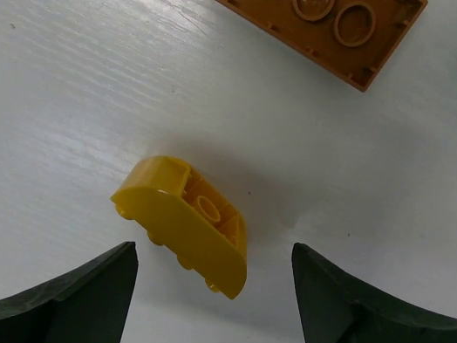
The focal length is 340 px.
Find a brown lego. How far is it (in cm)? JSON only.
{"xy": [323, 30], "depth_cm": 11.5}
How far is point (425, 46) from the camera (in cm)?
12.3
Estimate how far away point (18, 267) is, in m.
0.18
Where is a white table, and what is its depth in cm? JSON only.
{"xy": [44, 105], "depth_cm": 13.7}
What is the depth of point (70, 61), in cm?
12.9
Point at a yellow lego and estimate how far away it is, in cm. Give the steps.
Position in the image: (184, 222)
Endpoints: (132, 171), (246, 265)
Span in pixels = sqrt((246 - 132)**2 + (265 - 171)**2) = 148 px
Real span ~ 5.7 cm
Depth = focal length * real span / span in pixels = 340 * 5.7 / 148 = 13.1 cm
